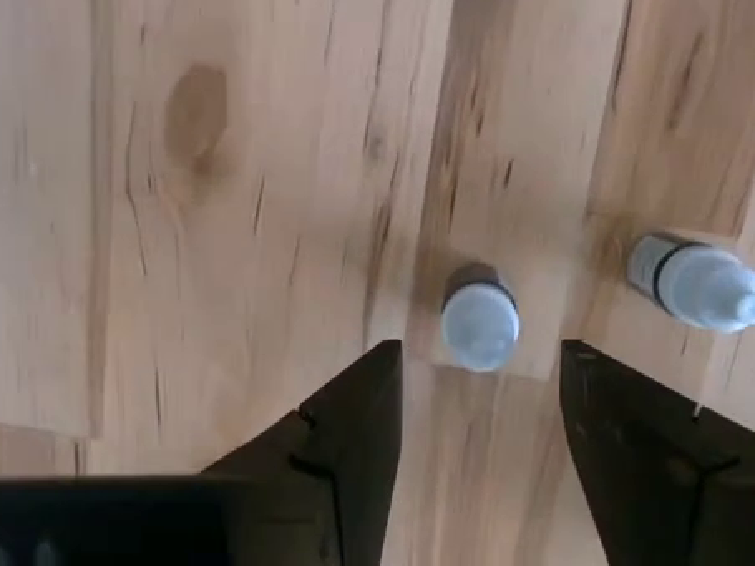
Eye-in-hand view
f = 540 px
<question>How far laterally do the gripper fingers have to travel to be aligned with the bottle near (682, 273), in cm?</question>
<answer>Right 4.6 cm</answer>
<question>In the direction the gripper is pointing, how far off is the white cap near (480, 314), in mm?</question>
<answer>11 mm</answer>
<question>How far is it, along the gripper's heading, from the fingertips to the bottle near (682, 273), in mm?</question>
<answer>16 mm</answer>
